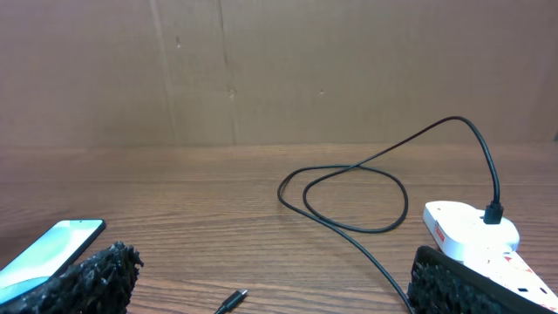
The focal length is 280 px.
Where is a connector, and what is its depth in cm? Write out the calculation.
Position in the image: (494, 208)
Endpoints: (490, 224), (496, 203)
Span in pixels = √((496 − 490)² + (224 − 203)²) = 22 px
Physical span ≈ 2.2 cm
Distance from the camera = focal length × physical span ÷ span in pixels = 280 × 2.2 ÷ 22 = 28.0 cm
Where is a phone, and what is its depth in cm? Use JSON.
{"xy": [57, 249], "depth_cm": 36.1}
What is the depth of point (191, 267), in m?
0.328
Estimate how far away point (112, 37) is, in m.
0.584
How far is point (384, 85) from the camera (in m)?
0.563
